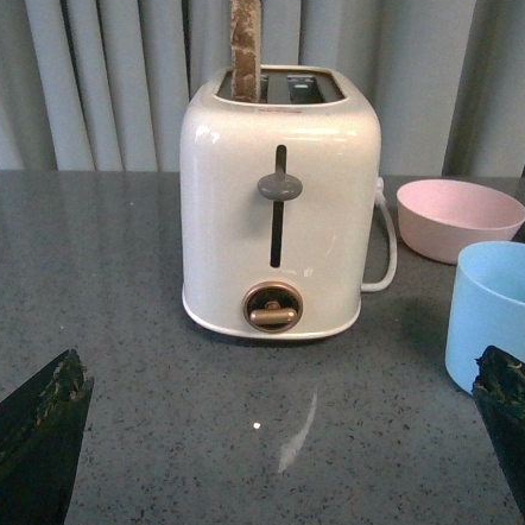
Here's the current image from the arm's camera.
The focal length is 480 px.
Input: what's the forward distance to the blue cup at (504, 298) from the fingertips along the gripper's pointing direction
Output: About 126 mm, forward only.
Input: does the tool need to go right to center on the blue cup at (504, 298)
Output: Yep
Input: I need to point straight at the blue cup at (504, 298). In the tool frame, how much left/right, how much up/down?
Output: It's 136 mm to the right and 75 mm down.
